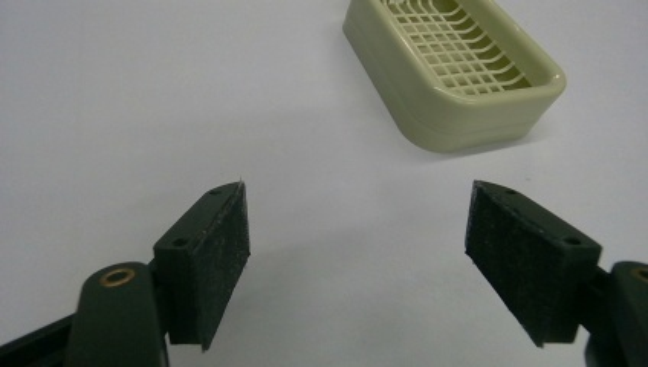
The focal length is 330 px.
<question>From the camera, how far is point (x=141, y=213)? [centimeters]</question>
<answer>13.3 centimeters</answer>
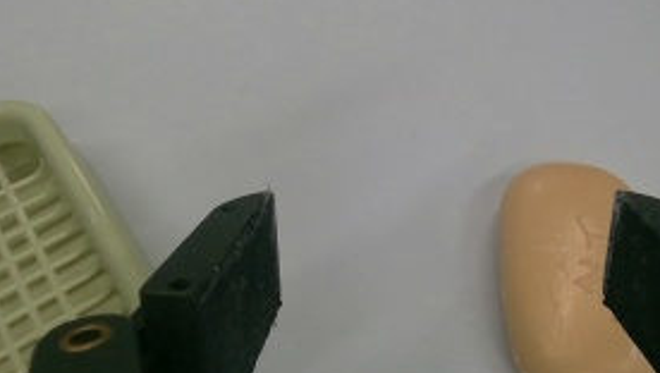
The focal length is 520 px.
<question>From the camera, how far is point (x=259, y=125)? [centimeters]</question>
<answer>23.2 centimeters</answer>
